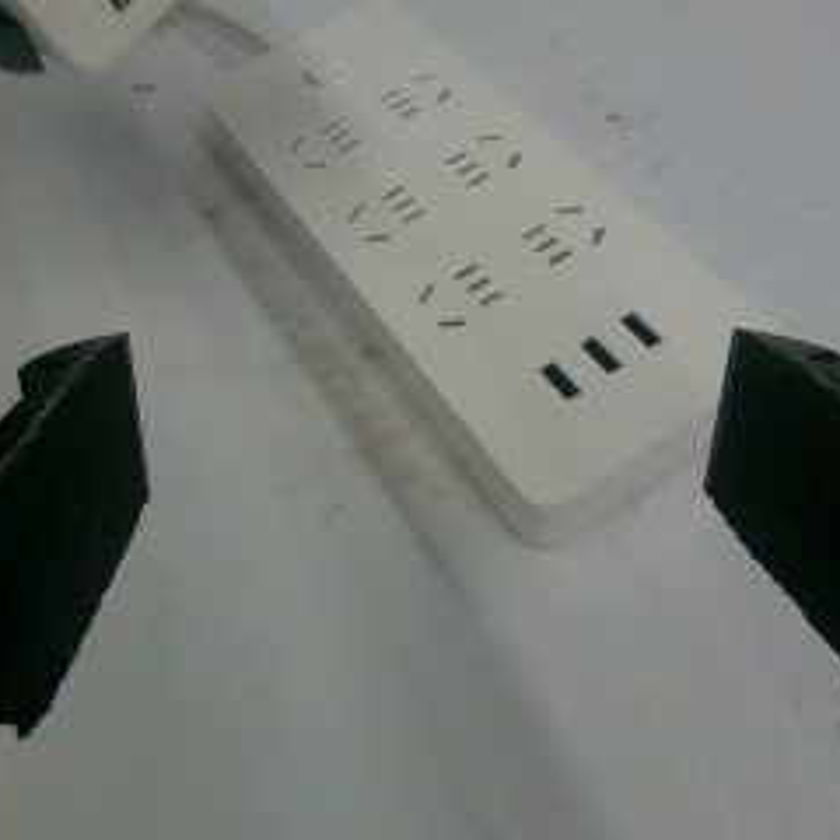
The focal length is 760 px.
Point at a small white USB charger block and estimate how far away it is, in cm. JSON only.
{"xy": [544, 320], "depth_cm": 21.7}
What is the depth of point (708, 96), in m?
0.288
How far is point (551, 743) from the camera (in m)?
0.191
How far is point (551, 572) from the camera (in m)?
0.212
